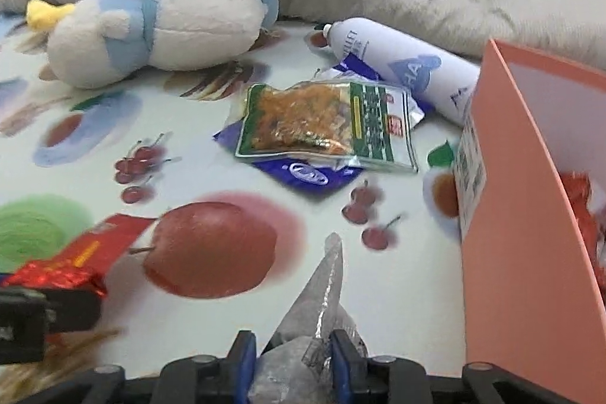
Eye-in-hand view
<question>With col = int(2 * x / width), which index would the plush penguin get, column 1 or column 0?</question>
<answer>column 0</answer>
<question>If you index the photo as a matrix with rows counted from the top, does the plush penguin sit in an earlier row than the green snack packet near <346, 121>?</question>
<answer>yes</answer>
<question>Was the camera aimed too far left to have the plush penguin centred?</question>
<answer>no</answer>
